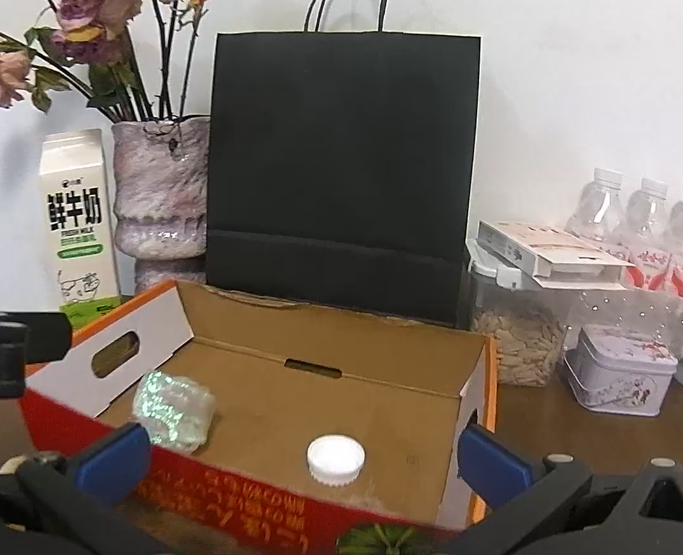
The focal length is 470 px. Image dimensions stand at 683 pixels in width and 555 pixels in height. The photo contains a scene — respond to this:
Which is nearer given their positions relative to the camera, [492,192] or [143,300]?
[143,300]

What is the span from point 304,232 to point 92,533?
0.398 metres

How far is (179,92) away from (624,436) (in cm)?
61.1

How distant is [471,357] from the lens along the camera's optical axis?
0.407 m

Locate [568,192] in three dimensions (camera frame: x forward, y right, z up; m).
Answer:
(0.488, 0.257, 0.099)

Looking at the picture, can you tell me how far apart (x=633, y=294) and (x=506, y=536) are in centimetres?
49.2

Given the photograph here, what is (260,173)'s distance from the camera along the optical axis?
43.9 centimetres

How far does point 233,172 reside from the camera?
44.3 cm

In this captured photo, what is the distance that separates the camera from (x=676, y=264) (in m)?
0.435

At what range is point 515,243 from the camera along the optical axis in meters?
0.411

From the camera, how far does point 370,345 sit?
0.432 meters

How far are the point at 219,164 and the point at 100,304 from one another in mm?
205

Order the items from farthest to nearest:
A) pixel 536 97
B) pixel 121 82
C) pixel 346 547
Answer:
pixel 536 97
pixel 121 82
pixel 346 547

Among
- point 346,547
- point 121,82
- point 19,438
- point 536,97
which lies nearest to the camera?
point 346,547

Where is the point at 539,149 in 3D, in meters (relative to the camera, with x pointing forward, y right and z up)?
(0.480, 0.220, 0.144)

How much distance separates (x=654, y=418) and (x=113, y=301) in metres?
0.596

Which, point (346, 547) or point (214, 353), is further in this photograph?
point (214, 353)

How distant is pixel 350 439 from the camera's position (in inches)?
13.17

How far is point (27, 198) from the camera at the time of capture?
629mm

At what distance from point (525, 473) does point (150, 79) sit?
547 mm

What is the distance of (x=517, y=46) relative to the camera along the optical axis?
44.8cm

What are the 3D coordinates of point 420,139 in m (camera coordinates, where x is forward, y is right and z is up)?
(0.391, 0.068, 0.118)

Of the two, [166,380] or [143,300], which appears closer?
[166,380]
